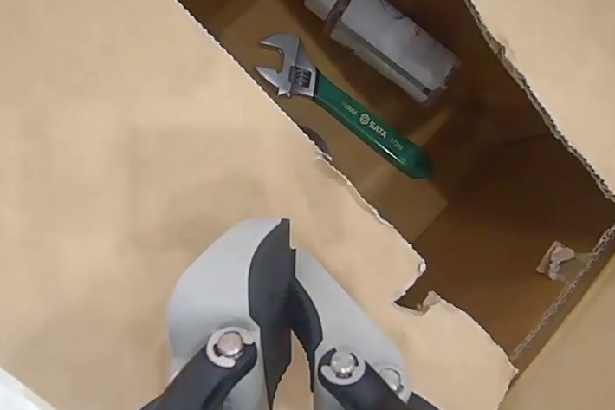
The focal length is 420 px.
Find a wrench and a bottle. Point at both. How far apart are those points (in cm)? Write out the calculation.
Wrench: at (296, 78), depth ≈ 29.3 cm
Bottle: at (362, 21), depth ≈ 27.0 cm
Difference across the image ≈ 5.2 cm
Depth difference = 29.3 - 27.0 = 2.3 cm
Total distance = sqrt(difference across the image^2 + depth difference^2) = sqrt(5.2^2 + 2.3^2) = 5.7 cm
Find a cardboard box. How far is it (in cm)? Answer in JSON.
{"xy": [31, 135], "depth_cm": 12.3}
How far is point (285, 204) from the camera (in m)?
0.142
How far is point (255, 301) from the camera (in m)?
0.104
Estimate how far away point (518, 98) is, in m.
0.288
